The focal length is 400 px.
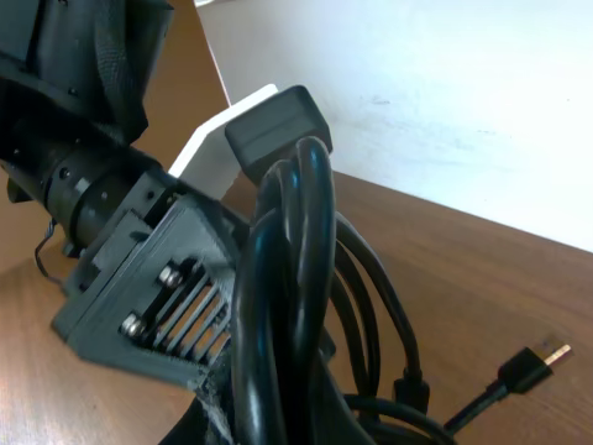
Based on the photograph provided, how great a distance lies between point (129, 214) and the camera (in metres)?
0.150

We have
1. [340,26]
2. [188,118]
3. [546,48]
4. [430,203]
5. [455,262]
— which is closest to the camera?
[546,48]

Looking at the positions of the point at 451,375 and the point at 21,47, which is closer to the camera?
the point at 21,47

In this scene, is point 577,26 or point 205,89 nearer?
point 577,26

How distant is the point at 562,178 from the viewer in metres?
0.527

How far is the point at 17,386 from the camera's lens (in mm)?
567

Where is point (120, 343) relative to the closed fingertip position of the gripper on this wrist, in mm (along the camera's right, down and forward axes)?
(-53, 6, 36)

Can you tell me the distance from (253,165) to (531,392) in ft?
1.319

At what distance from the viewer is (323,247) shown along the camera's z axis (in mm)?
79

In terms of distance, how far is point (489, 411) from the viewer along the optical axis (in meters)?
0.411

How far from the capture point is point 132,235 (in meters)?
0.140

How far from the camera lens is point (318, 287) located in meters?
0.077

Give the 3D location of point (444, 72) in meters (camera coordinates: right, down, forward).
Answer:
(0.206, -0.211, 0.572)

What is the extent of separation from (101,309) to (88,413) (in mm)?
480

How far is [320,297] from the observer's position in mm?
77

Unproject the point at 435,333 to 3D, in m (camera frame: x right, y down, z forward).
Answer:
(0.168, 0.134, 0.498)

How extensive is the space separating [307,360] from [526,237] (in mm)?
613

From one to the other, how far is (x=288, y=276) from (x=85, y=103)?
0.154 metres

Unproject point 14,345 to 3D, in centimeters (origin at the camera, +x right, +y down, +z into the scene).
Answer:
(-47.4, 20.7, 64.3)

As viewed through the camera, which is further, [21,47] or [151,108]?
[151,108]

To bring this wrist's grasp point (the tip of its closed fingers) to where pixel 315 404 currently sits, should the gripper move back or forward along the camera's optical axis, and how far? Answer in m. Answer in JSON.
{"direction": "back", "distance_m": 0.030}

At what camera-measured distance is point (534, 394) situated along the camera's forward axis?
0.415 metres

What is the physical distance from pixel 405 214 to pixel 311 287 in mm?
654

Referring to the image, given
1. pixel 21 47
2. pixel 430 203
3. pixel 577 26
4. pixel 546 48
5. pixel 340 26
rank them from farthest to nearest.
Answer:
pixel 430 203 → pixel 340 26 → pixel 546 48 → pixel 577 26 → pixel 21 47

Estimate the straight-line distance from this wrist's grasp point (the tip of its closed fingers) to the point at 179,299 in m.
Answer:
0.055

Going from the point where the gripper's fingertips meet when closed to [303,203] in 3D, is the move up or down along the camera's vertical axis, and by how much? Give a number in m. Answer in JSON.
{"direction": "up", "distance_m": 0.038}

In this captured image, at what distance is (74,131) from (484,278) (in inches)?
20.59
